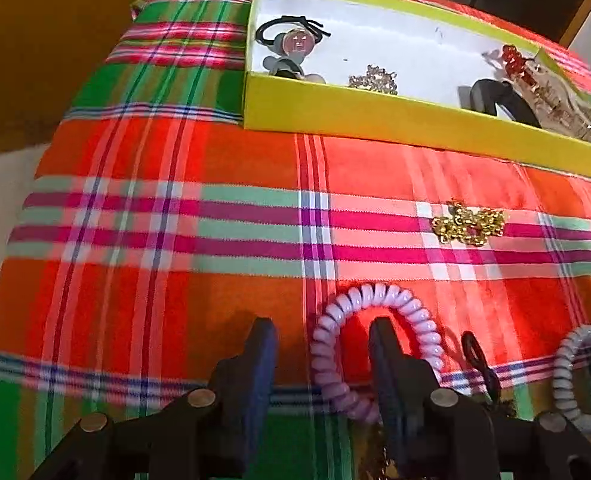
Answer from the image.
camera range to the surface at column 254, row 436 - 3 inches.
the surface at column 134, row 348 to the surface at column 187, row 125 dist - 4 inches.
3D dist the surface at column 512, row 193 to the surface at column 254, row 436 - 8 inches.
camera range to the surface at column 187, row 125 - 7 inches.
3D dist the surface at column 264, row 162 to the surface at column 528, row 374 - 6 inches.
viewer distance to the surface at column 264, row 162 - 7 inches.
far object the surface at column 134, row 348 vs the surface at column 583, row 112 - The surface at column 583, row 112.
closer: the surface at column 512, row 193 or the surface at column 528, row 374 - The surface at column 528, row 374.
